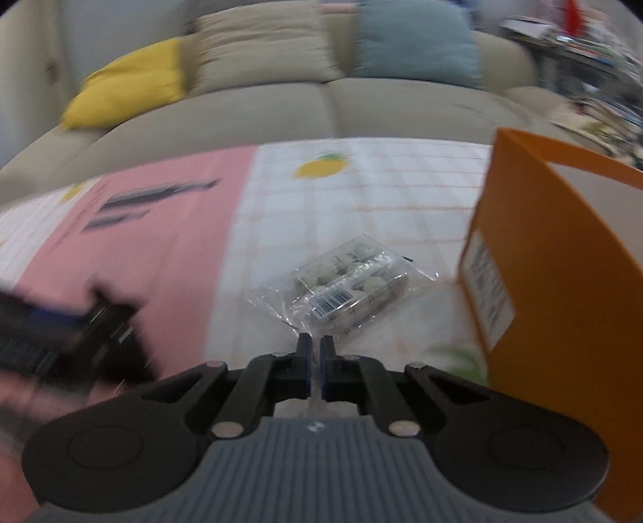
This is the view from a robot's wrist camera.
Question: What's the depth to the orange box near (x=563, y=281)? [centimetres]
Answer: 8.5

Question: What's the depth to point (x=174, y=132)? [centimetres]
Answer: 50.6

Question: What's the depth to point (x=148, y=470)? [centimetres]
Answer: 4.1

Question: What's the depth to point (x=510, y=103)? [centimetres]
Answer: 60.7

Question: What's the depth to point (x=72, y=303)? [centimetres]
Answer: 20.1

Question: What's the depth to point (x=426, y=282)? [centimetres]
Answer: 20.3

